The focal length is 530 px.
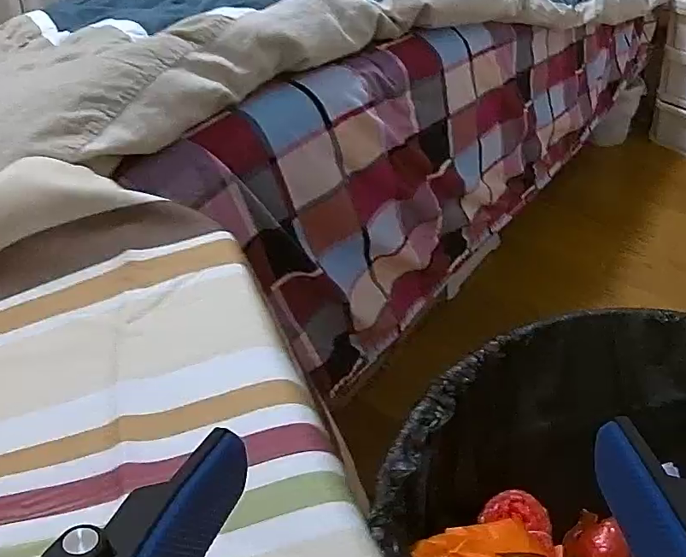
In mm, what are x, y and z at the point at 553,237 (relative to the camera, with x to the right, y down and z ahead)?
(510, -104, 1204)

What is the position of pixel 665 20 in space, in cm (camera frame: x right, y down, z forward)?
(95.2, -80.7, 123.5)

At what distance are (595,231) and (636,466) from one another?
1.265 m

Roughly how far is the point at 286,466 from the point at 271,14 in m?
0.388

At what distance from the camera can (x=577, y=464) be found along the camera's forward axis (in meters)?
0.283

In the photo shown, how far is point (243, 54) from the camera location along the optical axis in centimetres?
40.1

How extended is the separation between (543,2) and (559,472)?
0.676m

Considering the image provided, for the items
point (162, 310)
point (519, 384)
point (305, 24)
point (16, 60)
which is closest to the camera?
point (162, 310)

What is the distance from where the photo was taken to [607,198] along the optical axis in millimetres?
1298

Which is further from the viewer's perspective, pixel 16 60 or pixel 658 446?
pixel 16 60

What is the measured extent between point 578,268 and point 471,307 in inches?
11.26

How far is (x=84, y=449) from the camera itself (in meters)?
0.169

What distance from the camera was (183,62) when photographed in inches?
14.85

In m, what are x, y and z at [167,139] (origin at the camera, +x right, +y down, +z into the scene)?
(-0.136, -0.105, 0.377)

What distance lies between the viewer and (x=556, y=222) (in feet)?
4.085

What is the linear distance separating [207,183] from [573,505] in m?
0.352

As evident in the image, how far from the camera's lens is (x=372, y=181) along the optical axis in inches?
21.46

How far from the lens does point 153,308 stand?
0.220 meters

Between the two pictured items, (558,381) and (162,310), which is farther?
(558,381)

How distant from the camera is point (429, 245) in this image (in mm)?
668

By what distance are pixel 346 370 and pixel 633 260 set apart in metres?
0.855

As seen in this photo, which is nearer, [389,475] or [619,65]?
[389,475]

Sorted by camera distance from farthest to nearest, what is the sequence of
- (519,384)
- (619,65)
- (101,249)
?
(619,65), (519,384), (101,249)
